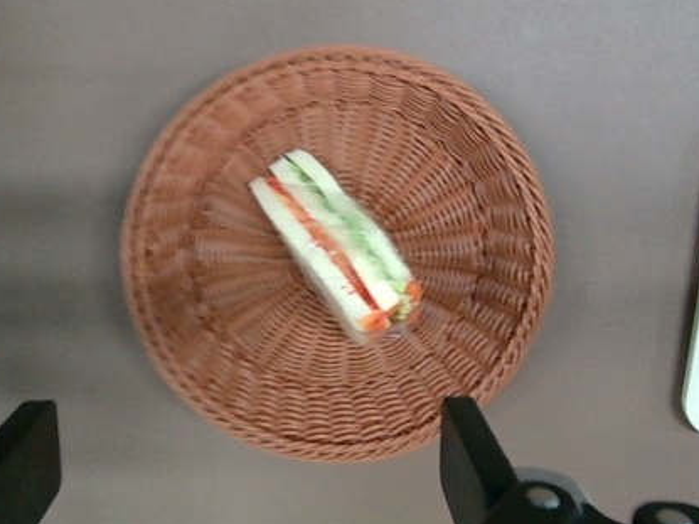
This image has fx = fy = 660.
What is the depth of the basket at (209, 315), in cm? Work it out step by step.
Real span ≈ 29.1 cm
Edges: (160, 373), (511, 132)
Span in the image = sqrt((511 - 160)^2 + (373 - 132)^2) = 426 px
Depth = focal length * real span / span in the image = 660 * 29.1 / 426 = 45.1 cm
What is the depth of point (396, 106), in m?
0.463
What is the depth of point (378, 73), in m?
0.424
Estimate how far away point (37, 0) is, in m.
0.461
